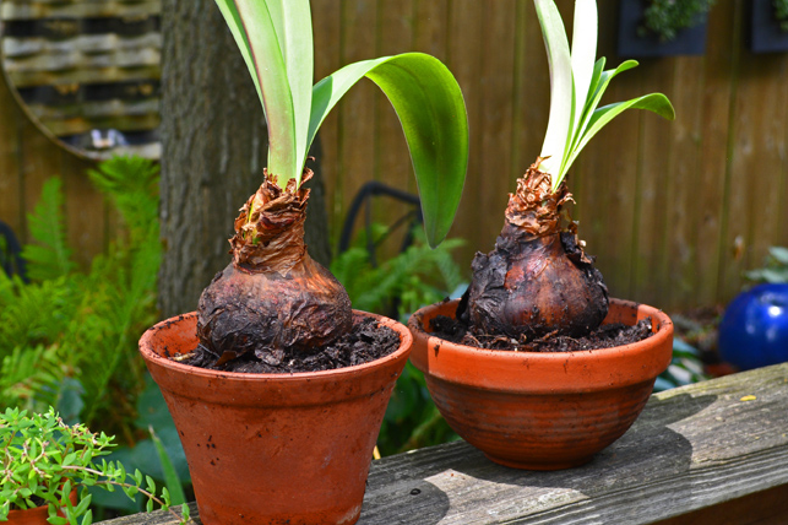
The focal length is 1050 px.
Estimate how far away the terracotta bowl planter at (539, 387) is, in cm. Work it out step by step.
Edge pixels: (409, 359), (672, 353)
Actual span: about 24.4 cm
Span in the image = sqrt((672 - 409)^2 + (359 - 353)^2) = 263 px
Distance from the camera = focal length * actual span / span in the image = 1050 * 24.4 / 263 = 97.4 cm
